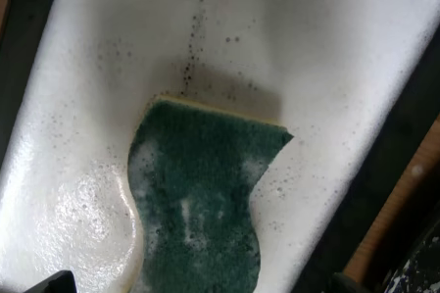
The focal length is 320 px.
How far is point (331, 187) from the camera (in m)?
0.189
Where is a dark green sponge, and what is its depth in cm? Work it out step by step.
Position in the image: (199, 225)
Edge pixels: (137, 204), (256, 234)
Span in pixels = √((256 − 137)² + (234 − 204)²) = 123 px
Physical span ≈ 6.5 cm
Depth = focal length × physical span / span in pixels = 320 × 6.5 / 123 = 16.9 cm
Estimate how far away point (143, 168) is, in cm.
15.4
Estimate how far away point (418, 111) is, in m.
0.168
